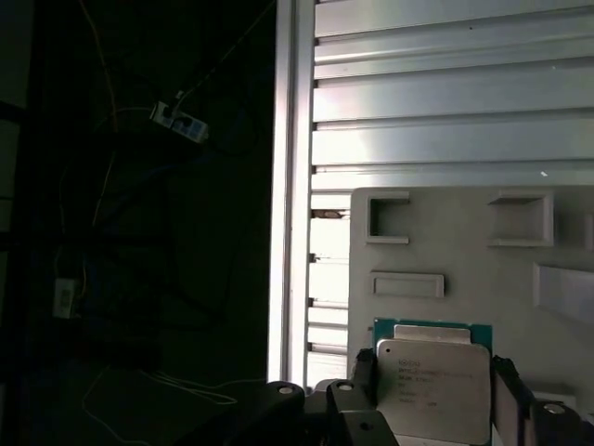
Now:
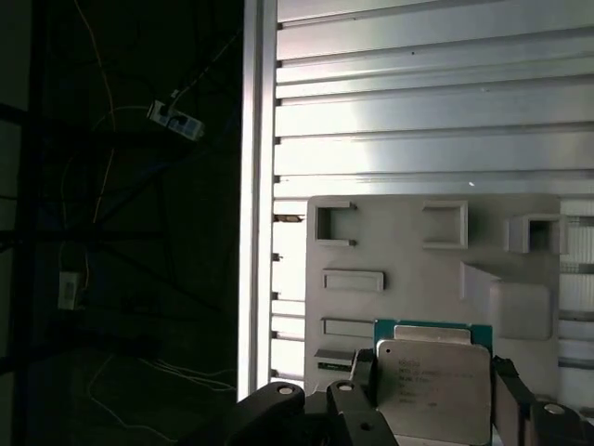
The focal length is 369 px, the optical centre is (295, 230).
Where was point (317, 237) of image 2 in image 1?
[370, 233]
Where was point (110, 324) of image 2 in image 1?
[108, 333]
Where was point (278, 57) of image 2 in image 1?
[316, 33]
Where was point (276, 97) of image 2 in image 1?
[313, 77]
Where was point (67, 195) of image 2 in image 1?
[65, 198]
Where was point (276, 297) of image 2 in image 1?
[312, 304]
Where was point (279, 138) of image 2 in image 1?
[317, 124]
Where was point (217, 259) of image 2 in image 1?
[222, 266]
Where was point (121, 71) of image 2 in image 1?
[124, 71]
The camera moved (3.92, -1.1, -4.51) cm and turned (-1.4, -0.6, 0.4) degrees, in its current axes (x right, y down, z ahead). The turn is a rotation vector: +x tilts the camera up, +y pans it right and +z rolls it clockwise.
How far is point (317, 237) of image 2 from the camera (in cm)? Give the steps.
Same point in image 1: (370, 233)
Lens distortion: small
Without the rotation = (370, 233) rotated by (1.4, 0.6, -0.4) degrees = (374, 223)
Parallax in x = 374 - 317 = 57 px
Pixels from centre = 374 - 295 = 79 px
Depth = (focal length * move right - pixels from centre * move ahead) / parallax = (369 * 3.92 - 79 * (-4.51)) / 57 = (1446.48 - (-356.29)) / 57 = 1802.77 / 57 = 31.6 cm
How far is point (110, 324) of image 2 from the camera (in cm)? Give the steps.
Same point in image 1: (108, 333)
Lens distortion: small
Without the rotation = (108, 333) rotated by (1.4, 0.6, -0.4) degrees = (115, 324)
Parallax in x = 115 - 110 = 5 px, too small to triangulate
Depth ≈ 136.2 cm
